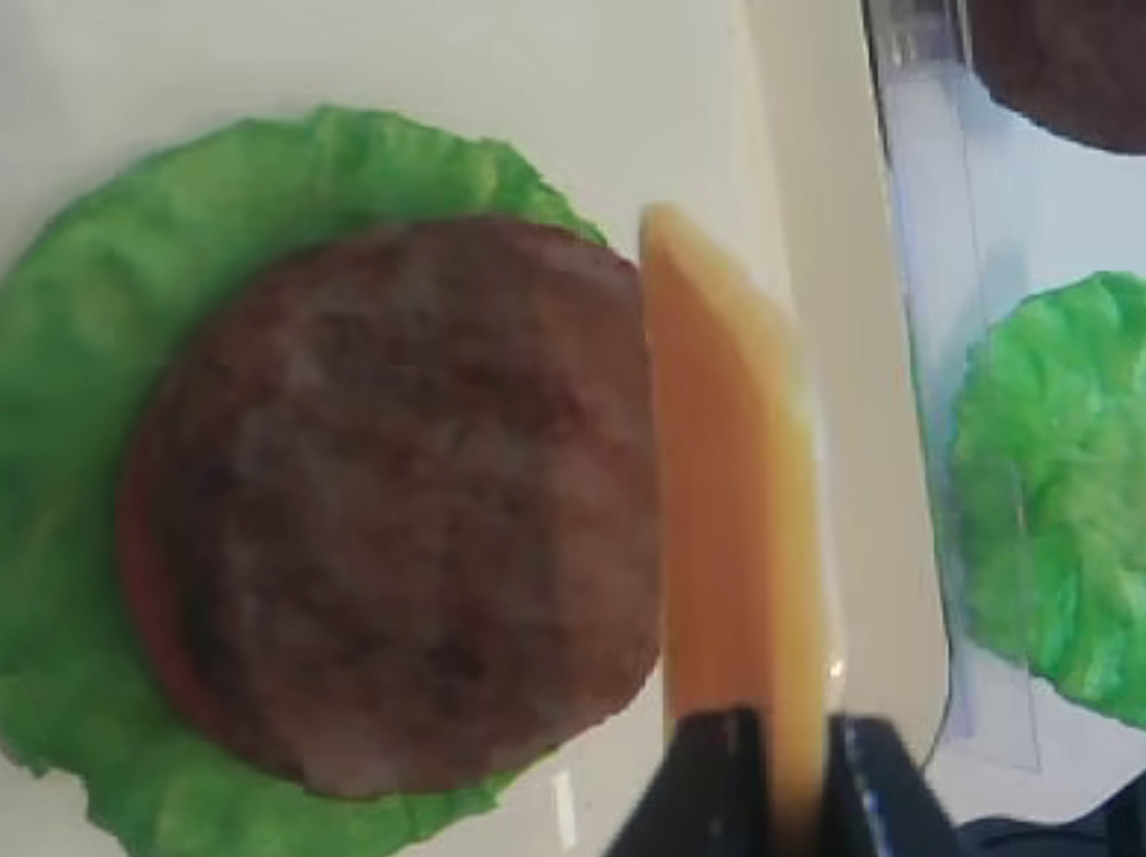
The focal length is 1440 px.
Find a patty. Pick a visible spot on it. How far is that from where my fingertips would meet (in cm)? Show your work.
Where the fingertips would meet: at (790, 775), depth ≈ 12.1 cm
Patty: at (393, 478), depth ≈ 20.7 cm
Forward = object depth − fingertip depth = 20.7 − 12.1 = 8.6 cm
Right of the fingertips ≈ -5.6 cm
Down from the fingertips ≈ -2.3 cm
Straight-line distance = √(forward² + right² + down²) = √(8.6² + (-5.6)² + (-2.3)²) = 10.5 cm
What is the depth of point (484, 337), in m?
0.22
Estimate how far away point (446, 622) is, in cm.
21.5
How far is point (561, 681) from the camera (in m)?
0.23
